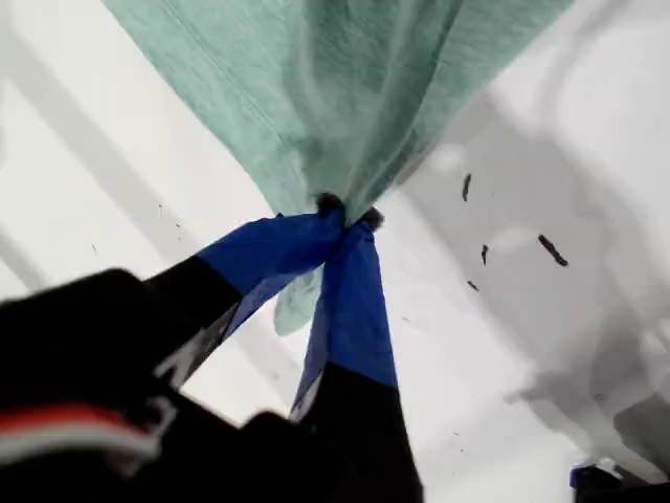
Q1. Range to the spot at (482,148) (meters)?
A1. About 0.174 meters

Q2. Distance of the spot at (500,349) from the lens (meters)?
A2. About 0.217 meters

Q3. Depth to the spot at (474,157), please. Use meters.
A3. About 0.177 meters

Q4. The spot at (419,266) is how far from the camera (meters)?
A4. About 0.210 meters

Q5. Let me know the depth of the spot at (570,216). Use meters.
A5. About 0.175 meters

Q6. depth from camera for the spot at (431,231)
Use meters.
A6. About 0.199 meters

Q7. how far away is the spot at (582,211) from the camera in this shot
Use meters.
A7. About 0.173 meters

